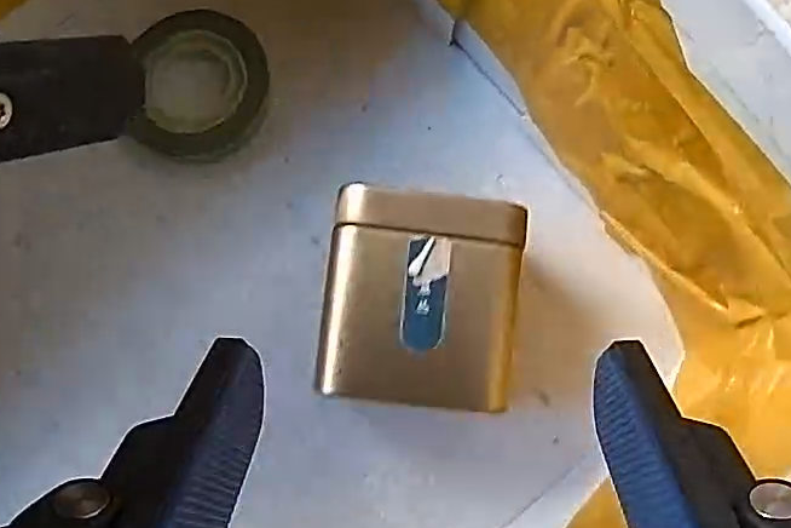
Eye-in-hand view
Query: Guess how far the gold tin at column 423, row 273 is from the lens. (Unit: meters)
Result: about 0.171 metres
Query: In this image, is the gold tin at column 423, row 273 narrower than 0.059 metres? True or false?
Result: true
